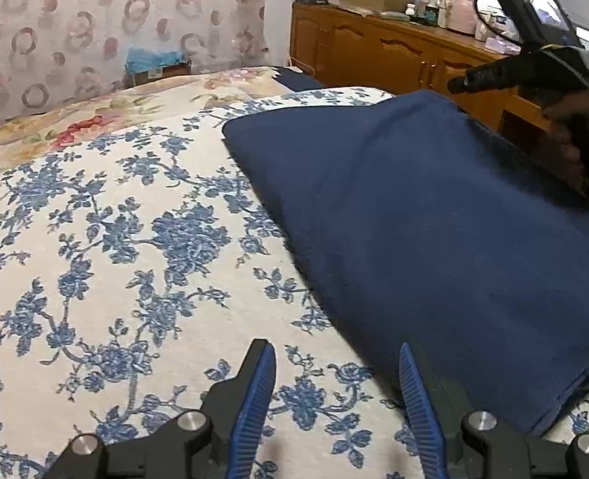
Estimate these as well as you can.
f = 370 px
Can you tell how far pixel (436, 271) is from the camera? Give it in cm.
Roughly 19.3 cm from the viewpoint.
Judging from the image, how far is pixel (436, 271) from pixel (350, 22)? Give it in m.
That's roughly 1.851 m.
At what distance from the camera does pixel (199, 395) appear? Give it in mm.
It's about 154 mm away.
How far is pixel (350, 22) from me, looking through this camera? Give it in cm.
Approximately 165.4 cm.
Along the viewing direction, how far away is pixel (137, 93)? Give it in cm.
The depth is 124.6 cm.
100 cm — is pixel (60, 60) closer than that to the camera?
no
